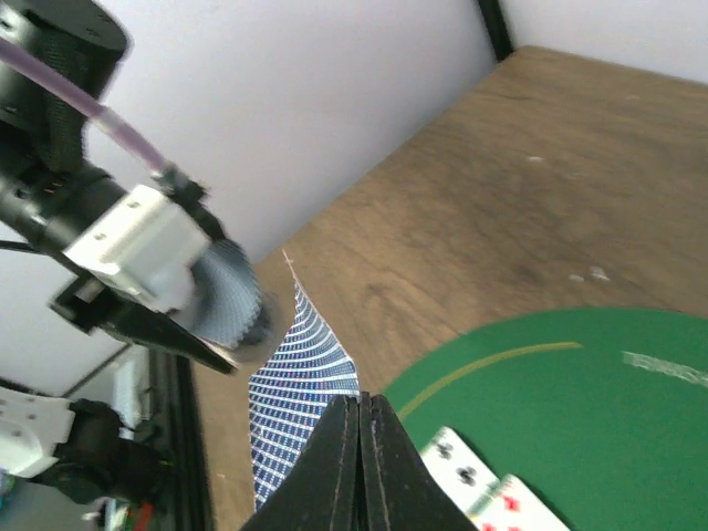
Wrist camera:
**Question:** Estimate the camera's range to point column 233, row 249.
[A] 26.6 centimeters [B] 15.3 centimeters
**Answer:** [A]

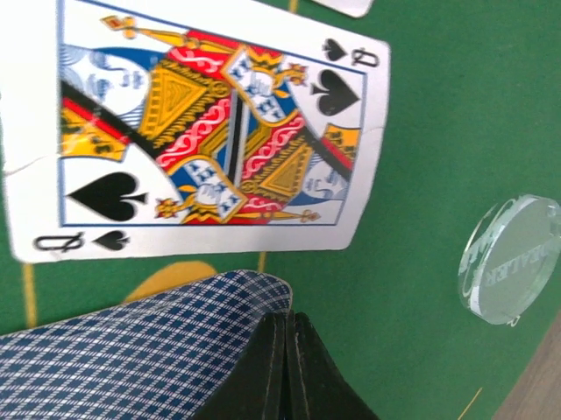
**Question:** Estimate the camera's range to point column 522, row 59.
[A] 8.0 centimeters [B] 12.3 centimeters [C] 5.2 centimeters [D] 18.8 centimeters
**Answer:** [B]

